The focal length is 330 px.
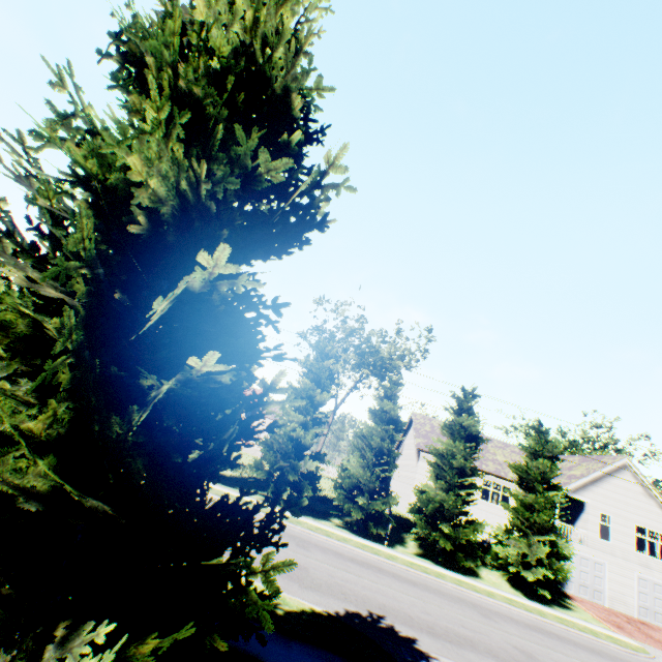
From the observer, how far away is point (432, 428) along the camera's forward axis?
36406 mm

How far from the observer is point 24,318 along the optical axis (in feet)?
10.1

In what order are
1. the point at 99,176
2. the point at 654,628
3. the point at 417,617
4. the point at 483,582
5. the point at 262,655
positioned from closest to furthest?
the point at 99,176
the point at 262,655
the point at 417,617
the point at 483,582
the point at 654,628

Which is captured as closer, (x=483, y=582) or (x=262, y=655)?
(x=262, y=655)

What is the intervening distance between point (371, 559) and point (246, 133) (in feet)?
60.9

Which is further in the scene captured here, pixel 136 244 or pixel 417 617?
pixel 417 617

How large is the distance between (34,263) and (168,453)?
105 inches

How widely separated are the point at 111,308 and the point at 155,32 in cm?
299

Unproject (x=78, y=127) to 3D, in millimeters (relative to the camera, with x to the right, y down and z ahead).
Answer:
(-2785, -2238, 3645)

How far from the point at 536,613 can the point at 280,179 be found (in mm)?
23063

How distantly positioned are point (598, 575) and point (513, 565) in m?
10.6

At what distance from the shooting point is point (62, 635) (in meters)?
2.59

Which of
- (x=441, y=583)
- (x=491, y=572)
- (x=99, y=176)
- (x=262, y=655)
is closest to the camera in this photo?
(x=99, y=176)

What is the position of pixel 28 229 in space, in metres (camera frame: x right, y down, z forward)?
(-3.24, -1.09, 3.54)

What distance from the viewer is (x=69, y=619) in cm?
270

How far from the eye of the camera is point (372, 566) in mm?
15055

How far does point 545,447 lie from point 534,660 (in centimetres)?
1605

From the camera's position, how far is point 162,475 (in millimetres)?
3283

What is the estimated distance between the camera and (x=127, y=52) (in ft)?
13.6

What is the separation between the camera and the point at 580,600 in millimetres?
23672

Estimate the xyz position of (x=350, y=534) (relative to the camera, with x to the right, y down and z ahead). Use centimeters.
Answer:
(115, 1225, 1995)

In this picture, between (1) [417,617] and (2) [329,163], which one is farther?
(1) [417,617]

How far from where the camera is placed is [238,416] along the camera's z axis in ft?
11.0
